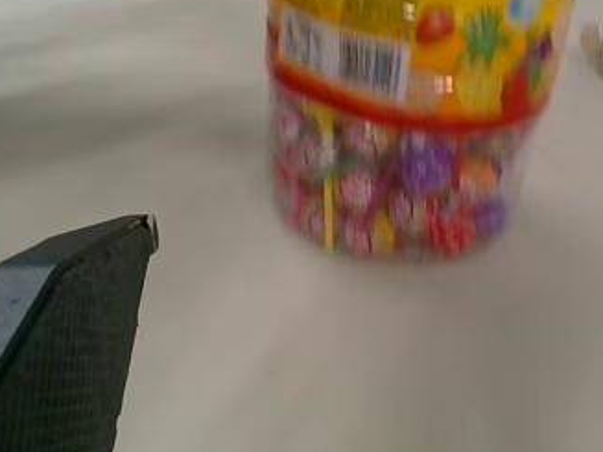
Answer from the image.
Prompt: For this image, determine the depth of the spot at pixel (345, 213). (Unit: centimetres) Format: JSON
Response: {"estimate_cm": 35.3}

Prompt: For this image, determine the depth of the spot at pixel (471, 122). (Unit: centimetres) Format: JSON
Response: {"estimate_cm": 32.2}

Prompt: For this image, determine the depth of the spot at pixel (72, 421). (Unit: centimetres) Format: JSON
Response: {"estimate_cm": 7.7}

Prompt: For this image, determine the depth of the spot at pixel (406, 115). (Unit: centimetres) Format: JSON
Response: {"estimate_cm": 31.4}

Prompt: For this image, determine the depth of the spot at pixel (321, 41). (Unit: centimetres) Format: JSON
Response: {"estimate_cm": 30.4}

Prompt: For this image, determine the depth of the spot at pixel (485, 202). (Unit: centimetres) Format: JSON
Response: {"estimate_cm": 35.8}

